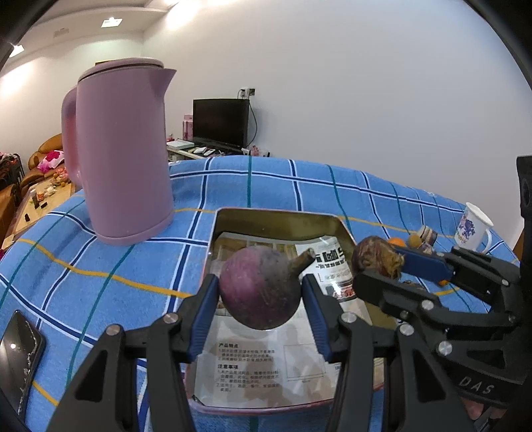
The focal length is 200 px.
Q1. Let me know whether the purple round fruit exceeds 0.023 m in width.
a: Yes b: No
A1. a

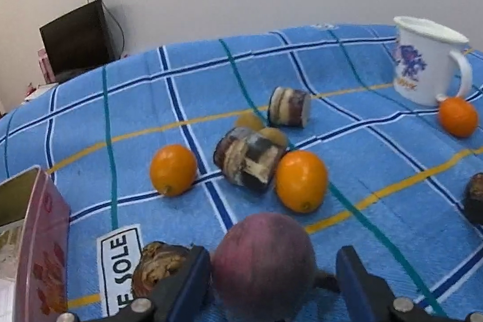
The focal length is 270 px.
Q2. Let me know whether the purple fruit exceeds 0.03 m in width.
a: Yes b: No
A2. a

